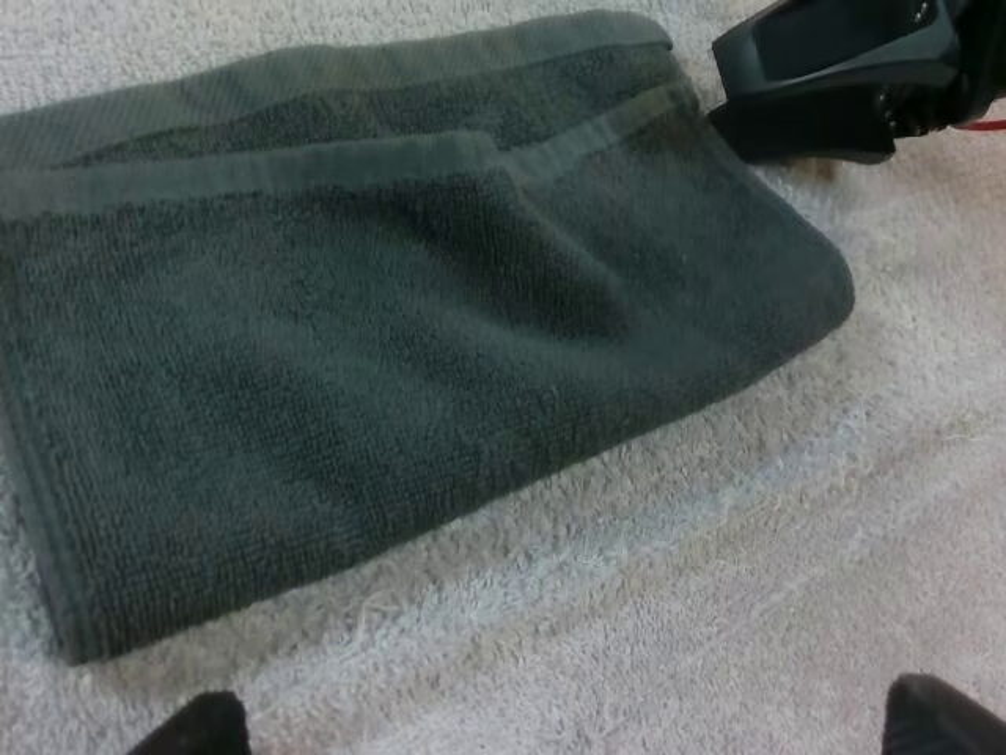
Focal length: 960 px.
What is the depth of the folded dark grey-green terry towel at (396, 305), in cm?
28.6
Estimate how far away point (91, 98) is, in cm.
25.3
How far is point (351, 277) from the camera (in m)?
0.27
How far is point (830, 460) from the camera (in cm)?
34.7
